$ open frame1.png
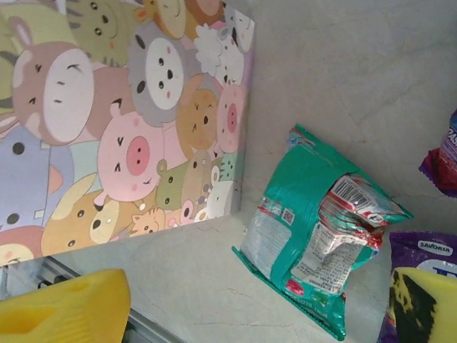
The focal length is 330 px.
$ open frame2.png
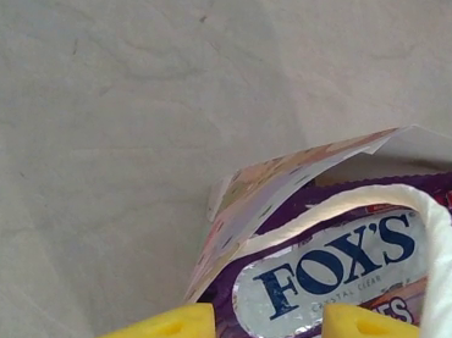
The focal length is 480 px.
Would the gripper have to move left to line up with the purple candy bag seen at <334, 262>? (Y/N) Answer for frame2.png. N
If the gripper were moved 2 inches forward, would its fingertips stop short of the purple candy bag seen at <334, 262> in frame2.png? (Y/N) Y
